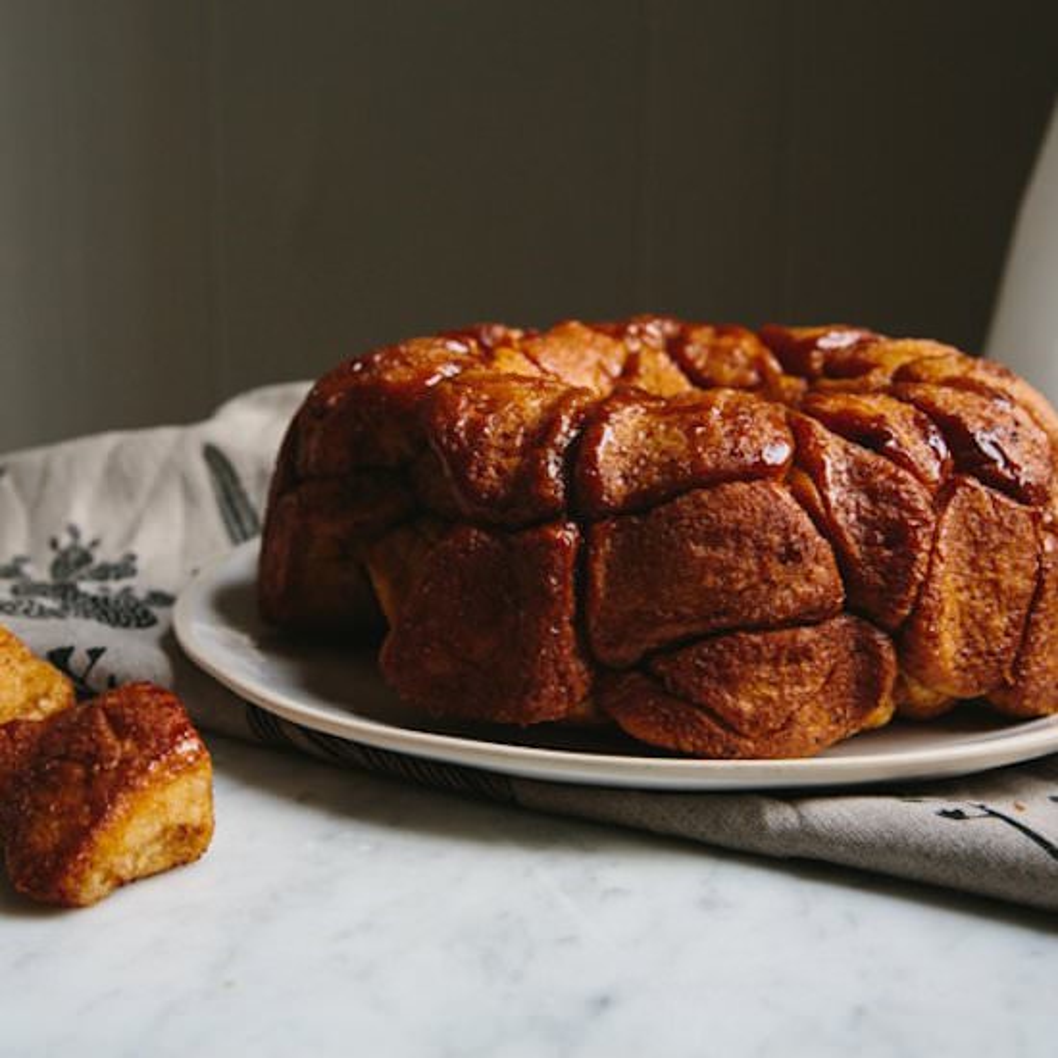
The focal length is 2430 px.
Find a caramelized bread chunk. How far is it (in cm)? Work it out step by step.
Pixel: (758, 693)
Opposite edges: (604, 708), (893, 674)
Span in the image = sqrt((893 - 604)**2 + (708 - 674)**2) = 291 px
Physical span ~ 7.0 cm
Depth = focal length * physical span / span in the image = 2430 * 7.0 / 291 = 58.5 cm
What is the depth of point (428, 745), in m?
0.577
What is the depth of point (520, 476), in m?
0.598
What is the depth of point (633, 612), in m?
0.586
